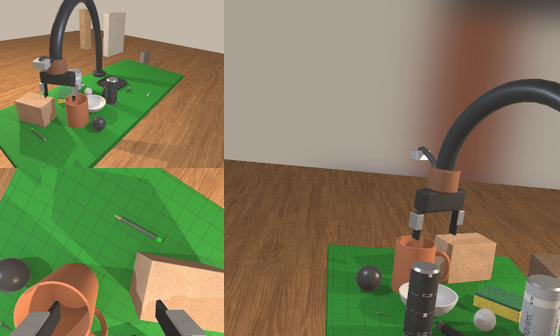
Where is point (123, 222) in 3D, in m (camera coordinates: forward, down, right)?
(0.263, -0.052, 0.020)

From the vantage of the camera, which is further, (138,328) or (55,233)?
(138,328)

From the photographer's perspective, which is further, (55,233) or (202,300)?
(55,233)

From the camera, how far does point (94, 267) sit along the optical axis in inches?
10.84

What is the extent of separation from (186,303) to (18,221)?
294 millimetres

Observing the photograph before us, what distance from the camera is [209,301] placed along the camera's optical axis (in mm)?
189

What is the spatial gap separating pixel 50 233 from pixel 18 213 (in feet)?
0.215

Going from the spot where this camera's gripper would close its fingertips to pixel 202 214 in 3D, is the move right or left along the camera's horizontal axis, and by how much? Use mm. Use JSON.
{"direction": "right", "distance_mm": 169}

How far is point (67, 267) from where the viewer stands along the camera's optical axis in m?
0.235

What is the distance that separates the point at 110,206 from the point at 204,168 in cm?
90.5

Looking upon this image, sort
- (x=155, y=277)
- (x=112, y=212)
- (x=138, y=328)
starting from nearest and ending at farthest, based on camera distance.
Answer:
(x=155, y=277) < (x=112, y=212) < (x=138, y=328)

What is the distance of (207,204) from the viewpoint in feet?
0.880

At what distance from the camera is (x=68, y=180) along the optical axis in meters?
0.257

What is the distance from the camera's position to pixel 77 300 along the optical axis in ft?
0.910

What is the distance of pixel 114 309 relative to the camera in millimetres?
286

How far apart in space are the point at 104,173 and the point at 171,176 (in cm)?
11.9

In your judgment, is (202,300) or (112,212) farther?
(112,212)

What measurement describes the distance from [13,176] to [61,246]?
0.464ft

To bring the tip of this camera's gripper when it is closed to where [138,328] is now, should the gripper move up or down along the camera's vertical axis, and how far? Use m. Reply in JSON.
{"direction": "down", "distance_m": 0.085}

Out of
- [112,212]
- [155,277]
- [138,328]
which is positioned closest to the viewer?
[155,277]

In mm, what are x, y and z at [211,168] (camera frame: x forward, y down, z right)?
(868, -488, 578)

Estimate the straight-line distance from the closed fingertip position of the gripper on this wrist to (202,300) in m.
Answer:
0.120

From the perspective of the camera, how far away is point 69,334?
0.203 meters

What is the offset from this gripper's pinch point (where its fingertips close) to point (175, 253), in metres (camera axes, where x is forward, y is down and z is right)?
(0.110, -0.061, 0.123)

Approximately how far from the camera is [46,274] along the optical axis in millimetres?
274

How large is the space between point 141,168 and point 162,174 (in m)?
0.039

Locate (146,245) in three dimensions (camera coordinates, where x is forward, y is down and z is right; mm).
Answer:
(274, -11, 63)
